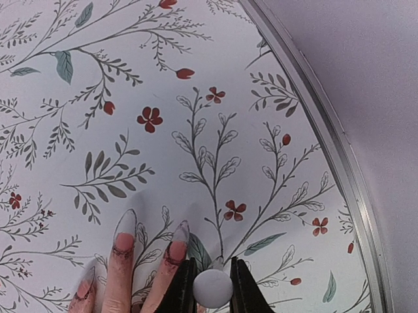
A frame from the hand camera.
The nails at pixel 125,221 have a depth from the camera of 11.6 cm.
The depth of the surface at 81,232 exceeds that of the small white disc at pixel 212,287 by 5.9 cm.
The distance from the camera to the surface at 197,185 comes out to 13.5 cm.
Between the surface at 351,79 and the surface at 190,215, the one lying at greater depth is the surface at 351,79.
